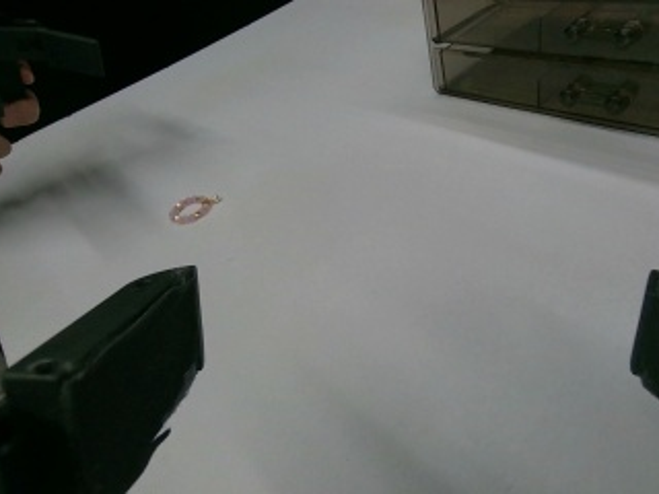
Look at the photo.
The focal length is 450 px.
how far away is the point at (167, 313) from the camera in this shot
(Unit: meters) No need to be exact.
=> 0.08 m
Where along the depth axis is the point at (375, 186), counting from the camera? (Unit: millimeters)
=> 264 mm
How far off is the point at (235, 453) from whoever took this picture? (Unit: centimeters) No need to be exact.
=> 17 cm
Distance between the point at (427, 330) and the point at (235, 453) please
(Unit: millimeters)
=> 88 mm
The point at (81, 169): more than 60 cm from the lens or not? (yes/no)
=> no
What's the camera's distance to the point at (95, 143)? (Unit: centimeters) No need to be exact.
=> 46 cm
